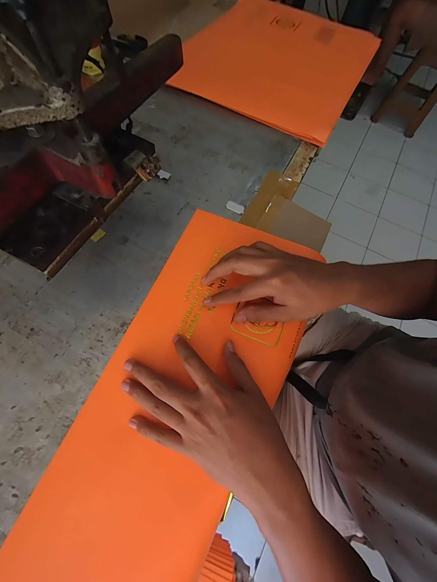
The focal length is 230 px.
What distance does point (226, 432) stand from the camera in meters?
0.206

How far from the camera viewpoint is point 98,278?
310 mm

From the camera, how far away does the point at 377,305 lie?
330 millimetres

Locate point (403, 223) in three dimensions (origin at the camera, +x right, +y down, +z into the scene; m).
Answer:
(1.330, -0.486, 1.644)

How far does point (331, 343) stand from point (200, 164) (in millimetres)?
437

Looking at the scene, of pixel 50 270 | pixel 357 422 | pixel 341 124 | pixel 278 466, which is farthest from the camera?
pixel 341 124

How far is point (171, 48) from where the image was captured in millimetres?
311

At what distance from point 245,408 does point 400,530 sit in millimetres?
188

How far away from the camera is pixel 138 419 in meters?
0.244

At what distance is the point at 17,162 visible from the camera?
0.202m

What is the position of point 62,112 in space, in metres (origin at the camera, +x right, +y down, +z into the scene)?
(-0.110, -0.126, 0.162)

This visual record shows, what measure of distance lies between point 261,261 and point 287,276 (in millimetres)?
36

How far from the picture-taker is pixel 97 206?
25.0 centimetres

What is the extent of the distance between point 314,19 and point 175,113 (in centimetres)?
55.8

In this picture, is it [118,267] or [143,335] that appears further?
[118,267]

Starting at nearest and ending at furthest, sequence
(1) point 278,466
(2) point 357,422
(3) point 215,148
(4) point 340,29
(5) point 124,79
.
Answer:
(1) point 278,466 < (5) point 124,79 < (2) point 357,422 < (3) point 215,148 < (4) point 340,29

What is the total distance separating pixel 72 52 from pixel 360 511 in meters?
0.549

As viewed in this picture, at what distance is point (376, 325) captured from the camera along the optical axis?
0.495 metres

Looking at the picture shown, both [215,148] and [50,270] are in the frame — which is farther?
[215,148]

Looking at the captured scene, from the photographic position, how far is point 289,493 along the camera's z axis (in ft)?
0.639

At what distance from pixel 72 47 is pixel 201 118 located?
30.8cm

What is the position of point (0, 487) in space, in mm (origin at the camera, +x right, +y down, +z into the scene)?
(-211, 190, 221)

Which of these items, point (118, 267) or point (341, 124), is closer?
point (118, 267)
